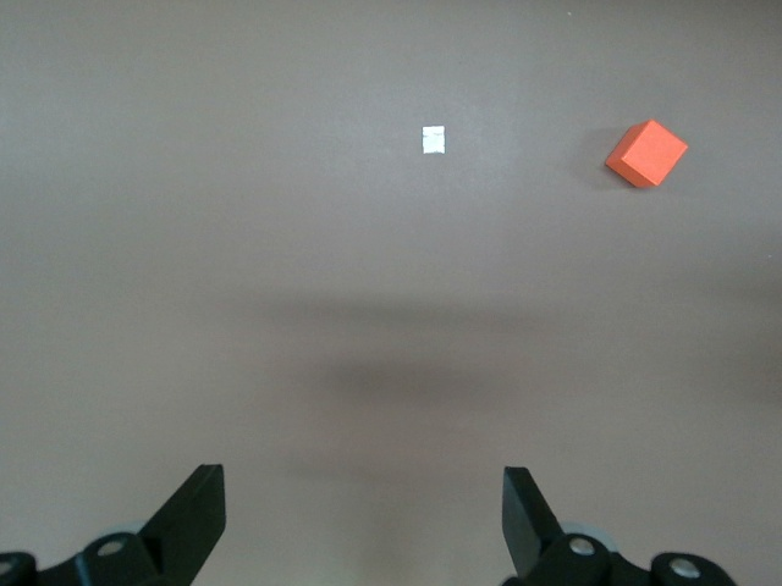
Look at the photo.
| the orange cube seen at <646, 151> measured width (inches) | 2.4 |
